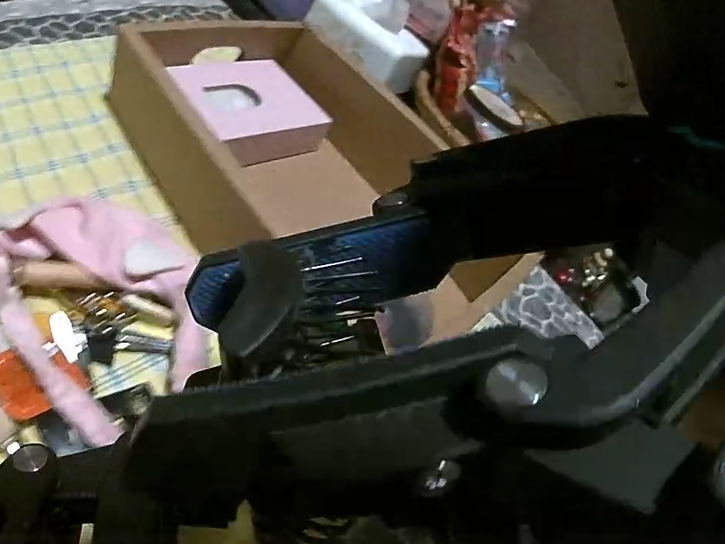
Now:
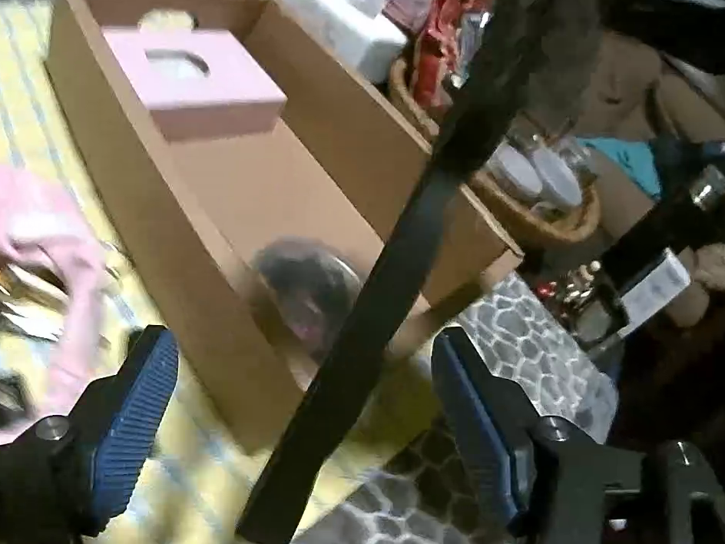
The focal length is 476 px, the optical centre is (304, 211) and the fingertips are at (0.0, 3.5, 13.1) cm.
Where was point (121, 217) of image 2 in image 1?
[204, 239]
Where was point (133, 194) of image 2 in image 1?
[216, 219]
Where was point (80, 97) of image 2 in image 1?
[151, 131]
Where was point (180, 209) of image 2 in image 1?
[267, 232]
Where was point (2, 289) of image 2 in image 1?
[115, 314]
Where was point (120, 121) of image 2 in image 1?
[198, 154]
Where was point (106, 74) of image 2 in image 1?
[181, 113]
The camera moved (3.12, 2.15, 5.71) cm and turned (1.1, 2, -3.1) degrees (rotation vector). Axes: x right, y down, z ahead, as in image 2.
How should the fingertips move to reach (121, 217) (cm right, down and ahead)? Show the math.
Match in image 1: (204, 239)
Lens distortion: too large to triangulate
Depth ≈ 28.6 cm
Right of the camera ≈ -11.6 cm
Down from the camera ≈ 0.4 cm
Offset = (right, down, depth) − fingertips = (-11.6, 0.4, 28.6) − (0.0, 3.5, 13.1) = (-11.6, -3.1, 15.5) cm
Between the fingers? no
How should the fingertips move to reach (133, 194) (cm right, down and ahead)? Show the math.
Match in image 1: (216, 219)
Lens distortion: too large to triangulate
Depth ≈ 26.3 cm
Right of the camera ≈ -9.9 cm
Down from the camera ≈ -0.9 cm
Offset = (right, down, depth) − fingertips = (-9.9, -0.9, 26.3) − (0.0, 3.5, 13.1) = (-9.9, -4.4, 13.2) cm
Between the fingers? no
